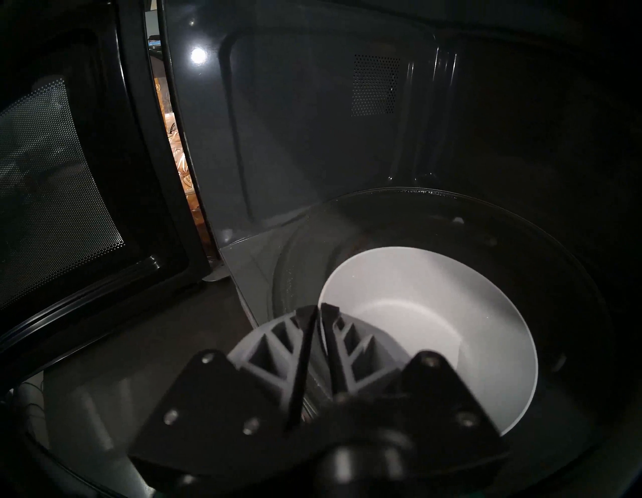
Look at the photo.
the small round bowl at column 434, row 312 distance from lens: 0.177 meters
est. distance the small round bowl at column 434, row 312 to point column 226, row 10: 0.275 meters
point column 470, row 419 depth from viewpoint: 0.050 meters
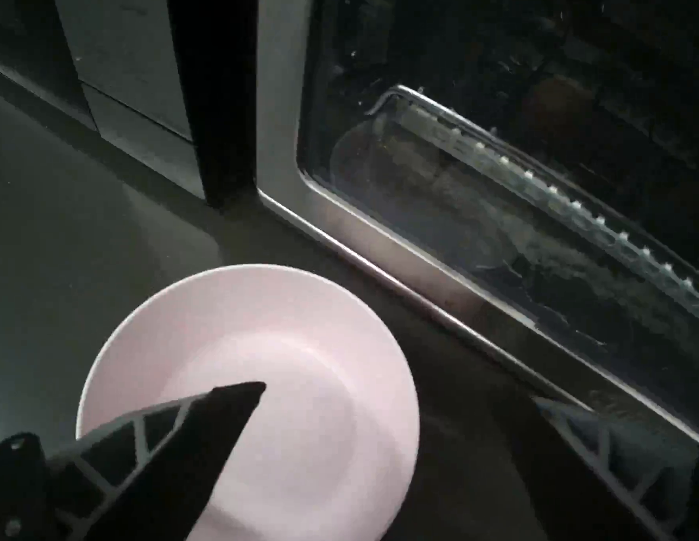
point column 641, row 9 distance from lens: 0.059 meters
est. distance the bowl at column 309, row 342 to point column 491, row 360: 0.101 meters
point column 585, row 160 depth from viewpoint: 0.088 meters
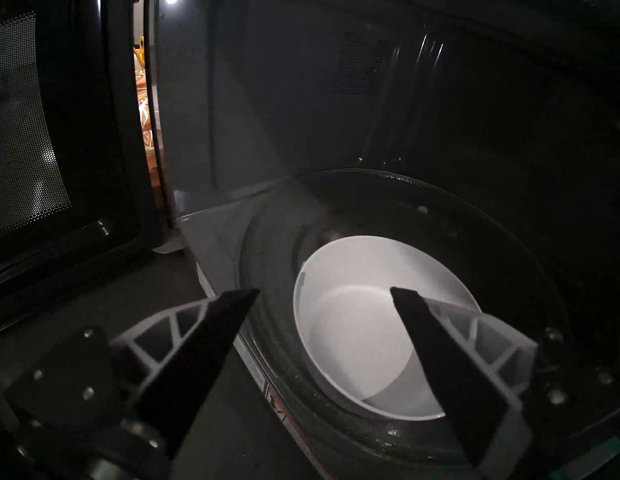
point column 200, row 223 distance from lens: 0.258 meters
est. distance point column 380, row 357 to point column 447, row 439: 0.066 meters
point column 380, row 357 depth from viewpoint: 0.183 meters
